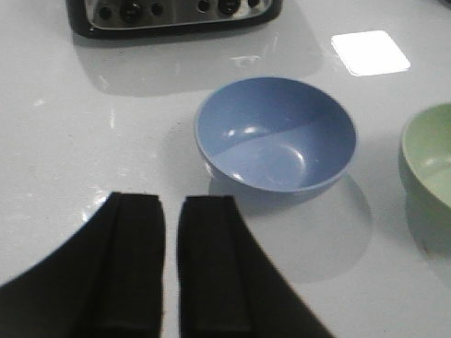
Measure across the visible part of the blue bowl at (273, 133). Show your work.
Real size: about 13.1 cm
Opposite edges: (197, 119), (354, 150)
Size in pixels = sqrt((354 - 197)^2 + (150 - 119)^2) = 160 px
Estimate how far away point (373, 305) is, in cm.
33.0
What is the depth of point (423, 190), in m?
0.334
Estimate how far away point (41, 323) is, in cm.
6.3
